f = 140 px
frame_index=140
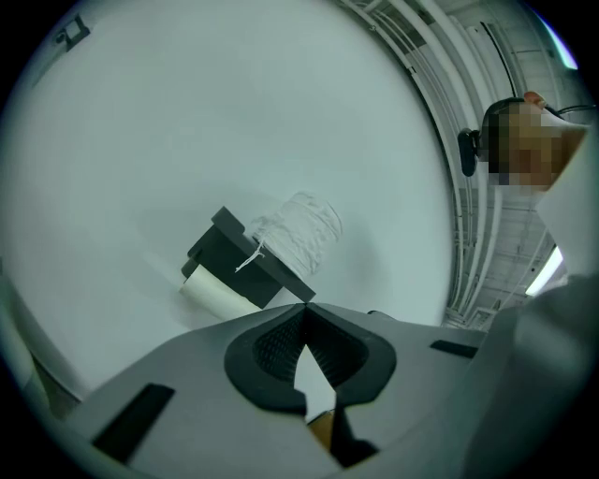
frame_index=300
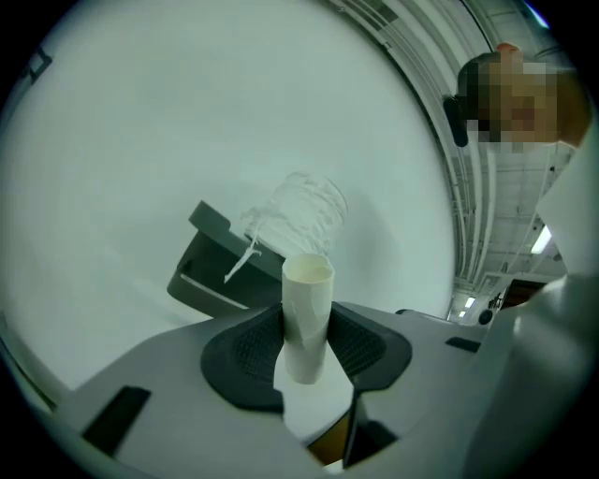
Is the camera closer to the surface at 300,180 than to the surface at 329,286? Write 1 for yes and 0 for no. 0
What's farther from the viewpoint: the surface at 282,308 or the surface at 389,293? The surface at 389,293, it's more distant.
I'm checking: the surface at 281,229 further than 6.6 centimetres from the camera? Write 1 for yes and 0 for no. 1
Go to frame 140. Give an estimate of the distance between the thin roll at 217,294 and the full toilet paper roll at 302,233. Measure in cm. roughly 12 centimetres
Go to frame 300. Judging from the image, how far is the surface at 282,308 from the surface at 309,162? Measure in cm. Around 24 centimetres, point to point.
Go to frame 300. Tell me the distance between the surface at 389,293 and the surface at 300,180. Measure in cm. Looks like 48 centimetres.
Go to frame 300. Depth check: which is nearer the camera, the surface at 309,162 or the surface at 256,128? The surface at 256,128, I think.
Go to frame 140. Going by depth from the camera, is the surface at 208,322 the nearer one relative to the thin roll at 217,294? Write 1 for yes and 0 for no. 0
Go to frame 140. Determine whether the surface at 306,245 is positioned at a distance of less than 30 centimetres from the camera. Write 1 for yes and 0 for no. 1
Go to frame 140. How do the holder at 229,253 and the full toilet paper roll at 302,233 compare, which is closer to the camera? Pretty sure it's the full toilet paper roll.
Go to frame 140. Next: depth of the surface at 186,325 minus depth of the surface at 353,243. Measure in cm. My estimate is -15 centimetres.
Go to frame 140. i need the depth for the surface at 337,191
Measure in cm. 30 centimetres or so.
